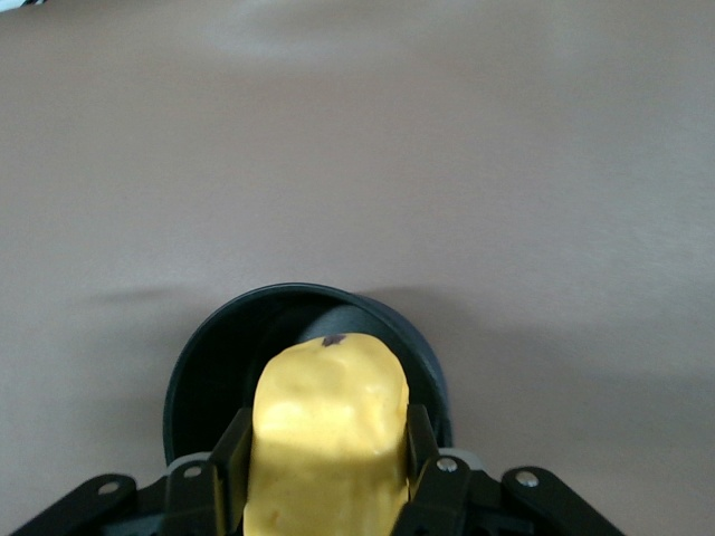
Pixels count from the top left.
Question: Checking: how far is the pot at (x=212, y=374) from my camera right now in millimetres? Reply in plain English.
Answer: The pot at (x=212, y=374) sits about 288 millimeters away.

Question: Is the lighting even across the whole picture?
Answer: No, there are soft shadows and highlights

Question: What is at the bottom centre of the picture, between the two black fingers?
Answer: A shiny yellow object with a rounded end

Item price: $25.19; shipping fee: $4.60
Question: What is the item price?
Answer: $25.19

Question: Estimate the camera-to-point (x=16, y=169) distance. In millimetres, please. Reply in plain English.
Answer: Maybe 410 millimeters.

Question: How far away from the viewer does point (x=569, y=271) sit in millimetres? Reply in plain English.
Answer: Its depth is about 283 millimeters.

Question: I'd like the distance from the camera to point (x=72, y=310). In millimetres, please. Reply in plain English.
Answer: Around 384 millimeters.

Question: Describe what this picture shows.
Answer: A black gripper holds a glossy yellow object in front of a dark round container on a plain greyish-beige surface.

